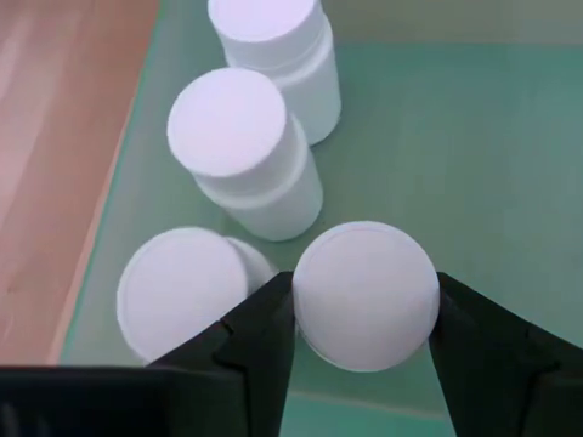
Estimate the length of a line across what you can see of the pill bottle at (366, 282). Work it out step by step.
True span ≈ 3.6 cm
Edges: (366, 221), (366, 372)
Span in the image = 372 - 221 = 151 px
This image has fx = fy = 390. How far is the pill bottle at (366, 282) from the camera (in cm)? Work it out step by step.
Depth = focal length * true span / span in the image = 390 * 3.6 / 151 = 9.3 cm
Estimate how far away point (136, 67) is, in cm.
21.5
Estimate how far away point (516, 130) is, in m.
0.176
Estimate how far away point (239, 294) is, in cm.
9.7
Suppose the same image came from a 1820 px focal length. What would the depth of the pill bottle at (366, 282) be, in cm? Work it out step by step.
Depth = focal length * true span / span in the image = 1820 * 3.6 / 151 = 43.4 cm
